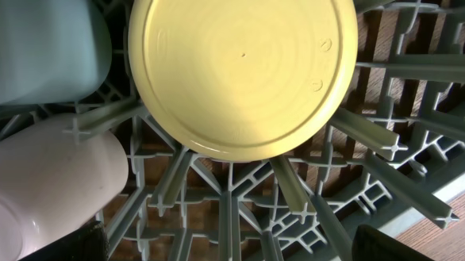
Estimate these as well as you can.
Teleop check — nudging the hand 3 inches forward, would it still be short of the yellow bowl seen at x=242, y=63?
No.
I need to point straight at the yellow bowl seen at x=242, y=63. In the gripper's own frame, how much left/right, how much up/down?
Right by 0.2 inches / up by 2.2 inches.
